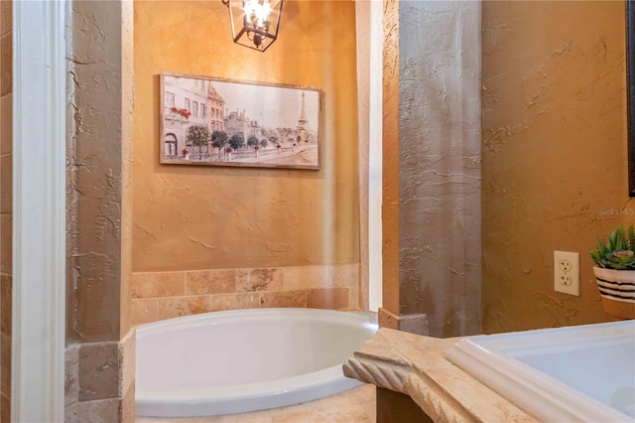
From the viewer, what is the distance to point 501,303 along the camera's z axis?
1021mm

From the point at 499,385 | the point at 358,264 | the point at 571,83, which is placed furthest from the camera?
the point at 358,264

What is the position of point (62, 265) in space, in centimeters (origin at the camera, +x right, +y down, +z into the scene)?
(-57, 12, 72)

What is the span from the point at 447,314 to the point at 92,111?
1.13 m

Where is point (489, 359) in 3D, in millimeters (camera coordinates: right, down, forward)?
(228, 196, 427)

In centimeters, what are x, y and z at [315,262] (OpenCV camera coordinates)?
(-2, 33, 210)

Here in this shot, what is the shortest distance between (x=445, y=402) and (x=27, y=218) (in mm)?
871

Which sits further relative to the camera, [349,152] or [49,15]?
[349,152]

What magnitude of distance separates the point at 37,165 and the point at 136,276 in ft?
4.08

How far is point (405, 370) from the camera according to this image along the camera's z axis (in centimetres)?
48

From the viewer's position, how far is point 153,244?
6.06ft

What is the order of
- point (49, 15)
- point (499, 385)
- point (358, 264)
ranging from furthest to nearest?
point (358, 264)
point (49, 15)
point (499, 385)

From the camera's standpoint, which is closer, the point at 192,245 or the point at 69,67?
the point at 69,67

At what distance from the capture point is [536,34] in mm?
938

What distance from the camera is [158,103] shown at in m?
1.86

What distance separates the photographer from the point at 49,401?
701 millimetres

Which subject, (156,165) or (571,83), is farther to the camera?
(156,165)

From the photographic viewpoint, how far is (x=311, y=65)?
2.12 m

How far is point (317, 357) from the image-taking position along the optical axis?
5.92ft

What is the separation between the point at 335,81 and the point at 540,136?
1.50 m

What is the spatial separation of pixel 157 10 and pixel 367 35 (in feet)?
3.99

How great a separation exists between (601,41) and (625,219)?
1.40ft

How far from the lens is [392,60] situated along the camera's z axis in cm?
103
